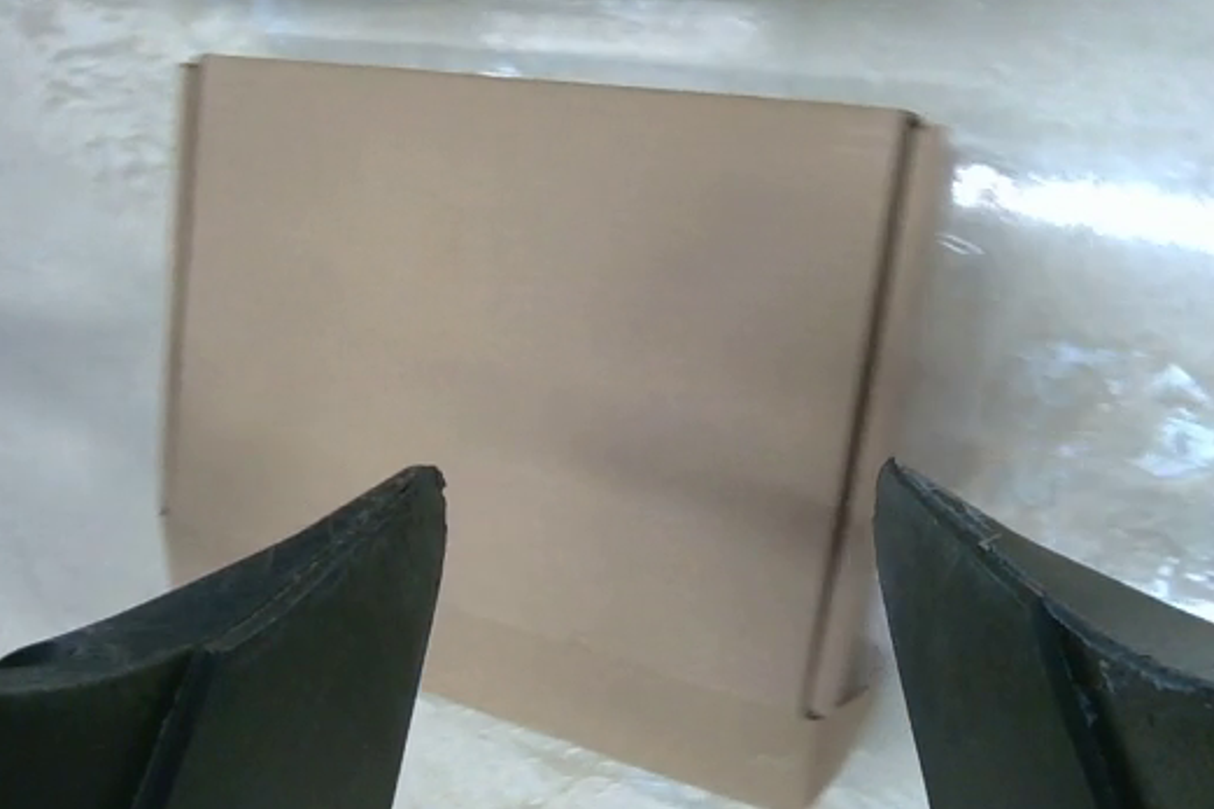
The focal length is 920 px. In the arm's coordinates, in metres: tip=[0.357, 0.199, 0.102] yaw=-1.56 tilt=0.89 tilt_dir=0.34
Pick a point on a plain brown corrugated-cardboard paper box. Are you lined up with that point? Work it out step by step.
Plain brown corrugated-cardboard paper box: pixel (623, 308)
Going straight down, the gripper lands at: (753, 441)
Error right in the picture ≈ -0.030 m
Error up in the picture ≈ 0.029 m
Picture right, in the arm's axes = (cos(yaw), sin(yaw)) = (cos(-1.56), sin(-1.56)) = (0.011, -1.000)
Picture up, in the arm's axes = (-sin(yaw), cos(yaw)) = (1.000, 0.011)
Move = error right * picture right + error up * picture up = -0.030 * (0.011, -1.000) + 0.029 * (1.000, 0.011) = (0.029, 0.030) m
New position = tip + move = (0.357, 0.199) + (0.029, 0.030) = (0.386, 0.229) m
Length of the move = sqrt(0.029^2 + 0.030^2) = 0.042 m
Lined up (within 0.02 m)? 0.042 >= 0.02, so no
